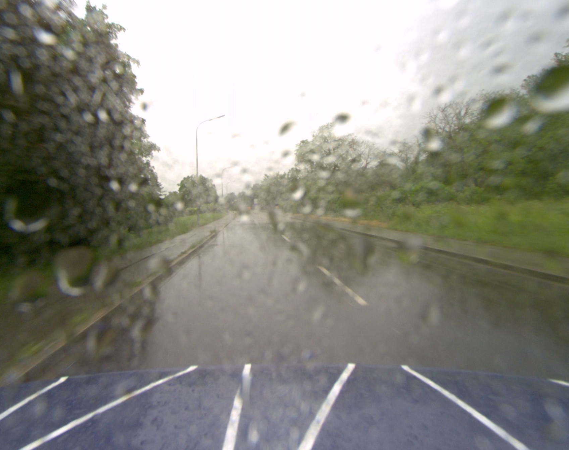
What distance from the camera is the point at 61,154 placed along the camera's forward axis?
5.27 metres

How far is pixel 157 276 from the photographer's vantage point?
6.74m

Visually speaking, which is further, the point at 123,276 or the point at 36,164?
the point at 123,276

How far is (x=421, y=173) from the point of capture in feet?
227

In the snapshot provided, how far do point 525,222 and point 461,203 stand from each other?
858 centimetres

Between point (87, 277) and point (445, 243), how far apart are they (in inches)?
459

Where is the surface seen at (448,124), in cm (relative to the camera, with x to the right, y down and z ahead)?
(2538, -1587, 5108)

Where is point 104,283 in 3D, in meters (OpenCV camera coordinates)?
(-3.90, 1.26, 6.25)

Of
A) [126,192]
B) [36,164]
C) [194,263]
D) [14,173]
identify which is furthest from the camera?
[194,263]

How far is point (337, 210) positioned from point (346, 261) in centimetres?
2464

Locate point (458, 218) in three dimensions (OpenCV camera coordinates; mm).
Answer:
(7369, -313, 14309)

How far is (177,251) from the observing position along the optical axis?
35.1 feet

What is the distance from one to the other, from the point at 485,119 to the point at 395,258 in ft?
129

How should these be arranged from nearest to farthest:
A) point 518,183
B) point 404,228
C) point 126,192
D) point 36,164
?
point 36,164 < point 126,192 < point 404,228 < point 518,183

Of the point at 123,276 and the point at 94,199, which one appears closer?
the point at 123,276

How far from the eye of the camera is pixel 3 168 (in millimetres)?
4717

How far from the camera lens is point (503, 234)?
10.7 metres

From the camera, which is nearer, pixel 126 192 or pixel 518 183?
pixel 126 192

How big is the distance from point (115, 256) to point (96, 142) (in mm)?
4549

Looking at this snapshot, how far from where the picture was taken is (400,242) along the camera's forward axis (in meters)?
12.3

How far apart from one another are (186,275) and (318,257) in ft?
14.2

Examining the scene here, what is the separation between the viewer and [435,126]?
50958mm

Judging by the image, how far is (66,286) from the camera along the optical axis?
5.90m
